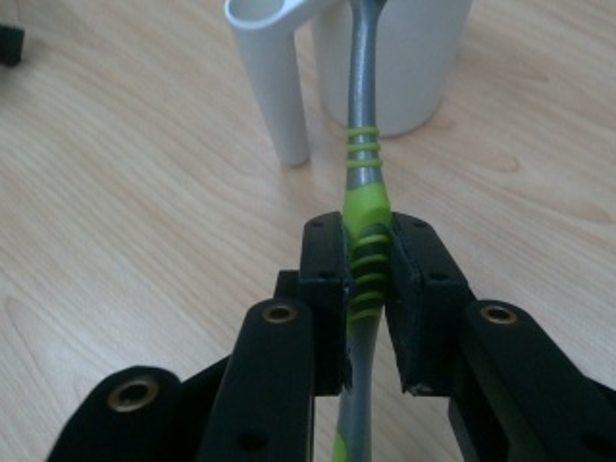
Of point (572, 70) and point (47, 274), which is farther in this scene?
point (572, 70)

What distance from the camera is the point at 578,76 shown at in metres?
0.24

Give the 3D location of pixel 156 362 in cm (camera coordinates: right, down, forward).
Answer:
(-6.9, 6.1, 19.5)

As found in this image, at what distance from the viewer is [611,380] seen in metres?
0.17

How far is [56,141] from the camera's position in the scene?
255 mm

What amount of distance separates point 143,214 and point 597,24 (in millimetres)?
300

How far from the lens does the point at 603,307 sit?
0.609ft

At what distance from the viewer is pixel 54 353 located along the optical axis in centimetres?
20.2

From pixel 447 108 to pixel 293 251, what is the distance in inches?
4.82

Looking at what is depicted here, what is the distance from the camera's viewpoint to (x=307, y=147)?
22.0 centimetres

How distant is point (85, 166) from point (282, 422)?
0.24 metres

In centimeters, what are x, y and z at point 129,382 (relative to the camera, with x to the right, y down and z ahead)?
(-2.6, 2.2, 6.1)

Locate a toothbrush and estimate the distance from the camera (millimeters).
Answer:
(362, 145), 97 millimeters

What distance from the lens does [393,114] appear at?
0.21 m

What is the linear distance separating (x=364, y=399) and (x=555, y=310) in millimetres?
128

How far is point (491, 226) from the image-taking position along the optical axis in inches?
8.11

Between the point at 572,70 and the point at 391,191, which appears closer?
the point at 391,191

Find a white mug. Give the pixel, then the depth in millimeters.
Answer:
(391, 58), 184 millimeters

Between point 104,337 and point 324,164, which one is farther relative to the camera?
point 324,164
